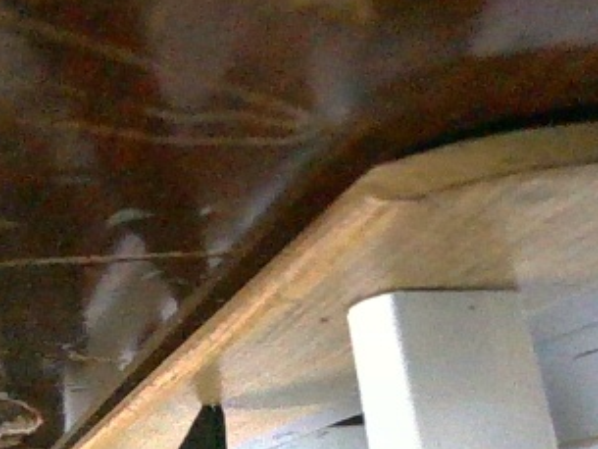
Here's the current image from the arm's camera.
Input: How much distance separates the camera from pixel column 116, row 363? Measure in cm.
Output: ~8.7 centimetres.
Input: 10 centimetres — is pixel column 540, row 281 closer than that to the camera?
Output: Yes.
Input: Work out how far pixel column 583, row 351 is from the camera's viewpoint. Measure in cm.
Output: ~11.2 centimetres.
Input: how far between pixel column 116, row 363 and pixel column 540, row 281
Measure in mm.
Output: ~47 millimetres.
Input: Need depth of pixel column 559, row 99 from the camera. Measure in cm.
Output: ~4.5 centimetres.
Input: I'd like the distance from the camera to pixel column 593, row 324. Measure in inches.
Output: ~3.9 inches.
